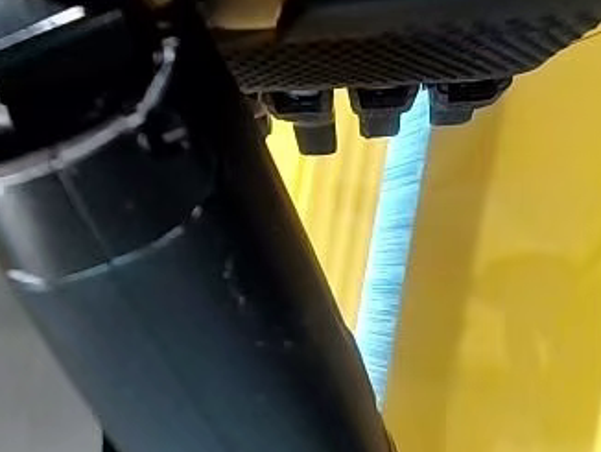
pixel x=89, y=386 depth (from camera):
6.5 cm
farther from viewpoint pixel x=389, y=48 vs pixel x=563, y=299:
pixel x=563, y=299
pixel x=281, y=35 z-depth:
7.0 cm
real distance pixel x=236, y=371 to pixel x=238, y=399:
0.4 cm
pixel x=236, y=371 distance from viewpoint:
6.3 cm
